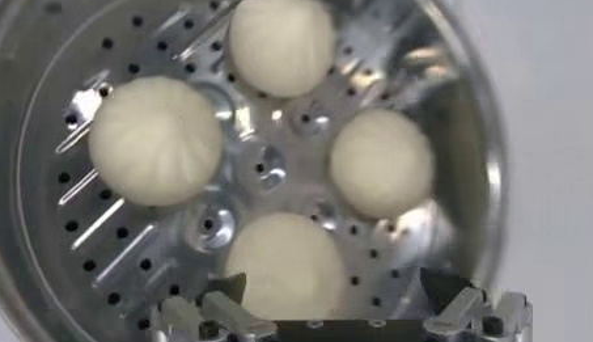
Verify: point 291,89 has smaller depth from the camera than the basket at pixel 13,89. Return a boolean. false
